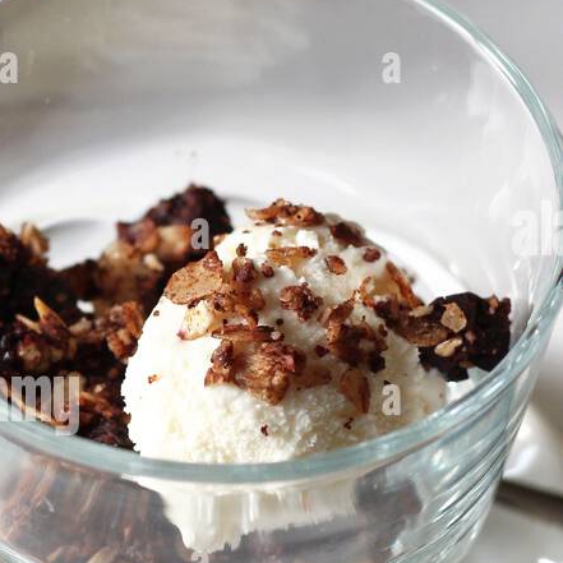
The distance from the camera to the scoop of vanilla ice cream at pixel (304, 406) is 0.360 m.
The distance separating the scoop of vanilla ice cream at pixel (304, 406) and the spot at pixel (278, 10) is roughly 0.067 m.
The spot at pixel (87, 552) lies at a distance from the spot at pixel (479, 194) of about 0.081 m.
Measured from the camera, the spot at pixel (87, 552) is 0.357 m away.
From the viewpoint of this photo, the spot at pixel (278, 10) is 0.398 m away.
